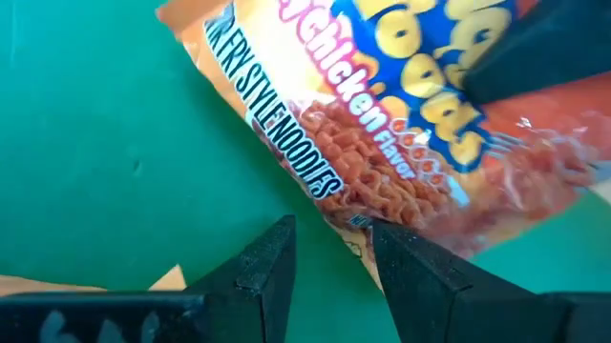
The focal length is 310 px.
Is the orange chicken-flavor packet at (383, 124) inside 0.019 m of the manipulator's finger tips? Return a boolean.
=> False
